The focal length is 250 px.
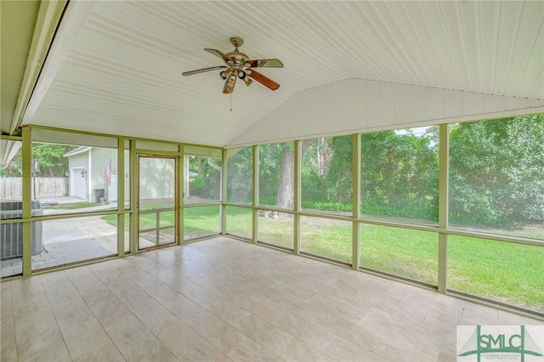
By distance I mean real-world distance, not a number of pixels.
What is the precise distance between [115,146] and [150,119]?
1090mm

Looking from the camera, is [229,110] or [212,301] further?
[229,110]

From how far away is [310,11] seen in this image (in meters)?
2.21

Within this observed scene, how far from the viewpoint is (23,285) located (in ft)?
11.9

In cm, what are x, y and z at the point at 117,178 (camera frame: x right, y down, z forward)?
(-311, -6, 498)

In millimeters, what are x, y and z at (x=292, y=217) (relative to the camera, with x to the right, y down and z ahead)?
(453, 786, 5371)

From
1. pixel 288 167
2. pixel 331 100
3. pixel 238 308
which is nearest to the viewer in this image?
pixel 238 308

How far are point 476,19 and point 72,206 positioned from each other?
6.04m

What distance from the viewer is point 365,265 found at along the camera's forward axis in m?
4.29

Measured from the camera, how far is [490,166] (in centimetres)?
321

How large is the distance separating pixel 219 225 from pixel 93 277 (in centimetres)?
327

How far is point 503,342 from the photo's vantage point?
8.10 ft

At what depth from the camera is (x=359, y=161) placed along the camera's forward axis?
4.32 m

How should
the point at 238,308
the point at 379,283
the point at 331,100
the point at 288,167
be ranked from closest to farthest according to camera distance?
1. the point at 238,308
2. the point at 379,283
3. the point at 331,100
4. the point at 288,167

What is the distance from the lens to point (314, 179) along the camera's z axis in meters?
4.96

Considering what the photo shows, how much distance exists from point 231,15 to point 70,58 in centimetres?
194

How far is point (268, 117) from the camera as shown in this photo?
215 inches

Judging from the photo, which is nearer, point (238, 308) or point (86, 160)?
point (238, 308)

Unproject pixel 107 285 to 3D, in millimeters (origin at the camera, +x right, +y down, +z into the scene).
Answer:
(-2399, 1531, 3600)

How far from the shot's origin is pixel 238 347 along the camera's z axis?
2318mm

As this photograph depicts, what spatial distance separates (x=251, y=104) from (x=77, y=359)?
14.2 ft

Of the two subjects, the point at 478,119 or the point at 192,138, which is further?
the point at 192,138

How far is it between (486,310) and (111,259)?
5.98m
